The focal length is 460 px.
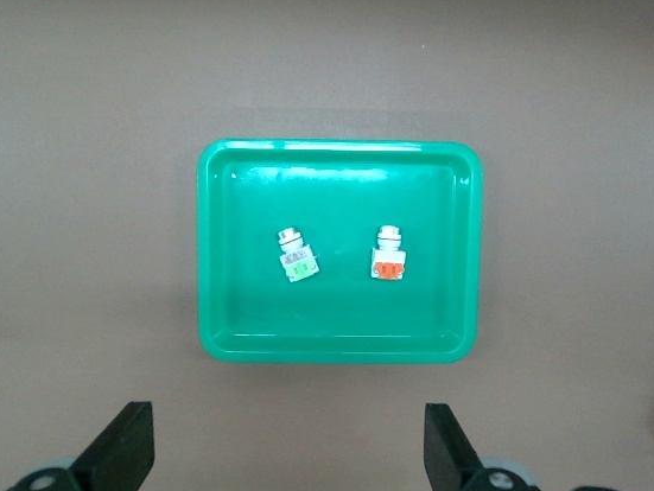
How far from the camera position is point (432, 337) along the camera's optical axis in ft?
1.88

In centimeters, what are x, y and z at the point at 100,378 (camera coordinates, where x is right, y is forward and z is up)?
(-28.4, 57.0, -16.7)

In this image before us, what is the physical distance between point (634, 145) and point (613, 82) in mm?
82

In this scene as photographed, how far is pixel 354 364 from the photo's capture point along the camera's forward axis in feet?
1.90

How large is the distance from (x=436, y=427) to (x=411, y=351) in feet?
1.41

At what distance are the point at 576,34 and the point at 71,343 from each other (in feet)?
2.38

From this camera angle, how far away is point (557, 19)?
1.805ft

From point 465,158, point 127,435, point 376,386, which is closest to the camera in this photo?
point 127,435

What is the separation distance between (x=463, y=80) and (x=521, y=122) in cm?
8.8

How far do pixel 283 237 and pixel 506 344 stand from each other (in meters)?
0.31

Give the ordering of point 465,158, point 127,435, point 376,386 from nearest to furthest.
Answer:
point 127,435 → point 465,158 → point 376,386

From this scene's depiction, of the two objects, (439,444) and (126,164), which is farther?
(126,164)

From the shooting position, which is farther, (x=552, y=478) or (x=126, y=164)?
(x=552, y=478)

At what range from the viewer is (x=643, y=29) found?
555 millimetres

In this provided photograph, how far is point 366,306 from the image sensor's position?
0.57 m

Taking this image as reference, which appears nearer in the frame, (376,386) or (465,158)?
(465,158)

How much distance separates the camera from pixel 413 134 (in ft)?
1.83

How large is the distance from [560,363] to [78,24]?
28.46 inches

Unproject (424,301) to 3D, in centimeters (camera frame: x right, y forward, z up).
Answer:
(12.1, 57.6, -7.0)

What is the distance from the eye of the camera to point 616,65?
558 mm

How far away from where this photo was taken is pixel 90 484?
0.11 metres

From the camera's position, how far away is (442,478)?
12.9cm

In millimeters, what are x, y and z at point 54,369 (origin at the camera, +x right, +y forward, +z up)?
(-341, 567, -155)
